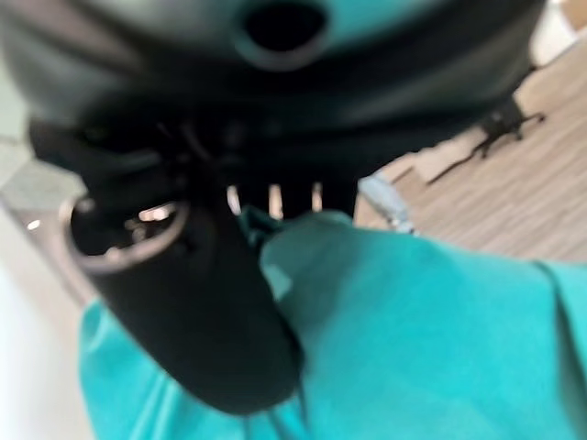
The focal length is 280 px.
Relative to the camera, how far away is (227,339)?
0.07m

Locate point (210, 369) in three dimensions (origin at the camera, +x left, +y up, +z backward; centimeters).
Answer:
(2.0, -3.5, -6.9)

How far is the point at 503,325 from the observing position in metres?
0.07

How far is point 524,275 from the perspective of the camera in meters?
0.08

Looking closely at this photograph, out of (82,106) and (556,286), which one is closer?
(82,106)

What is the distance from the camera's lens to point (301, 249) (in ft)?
0.30

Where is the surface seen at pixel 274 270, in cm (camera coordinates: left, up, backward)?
(0.6, -1.4, -9.0)

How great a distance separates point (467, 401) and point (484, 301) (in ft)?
0.09

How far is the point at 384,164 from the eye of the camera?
0.06m

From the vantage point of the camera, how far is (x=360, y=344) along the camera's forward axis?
78 mm

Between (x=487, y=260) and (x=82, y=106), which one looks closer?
(x=82, y=106)

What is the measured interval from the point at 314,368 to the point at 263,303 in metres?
0.03

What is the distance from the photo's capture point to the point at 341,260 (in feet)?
0.29

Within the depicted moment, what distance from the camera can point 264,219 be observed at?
0.10 metres
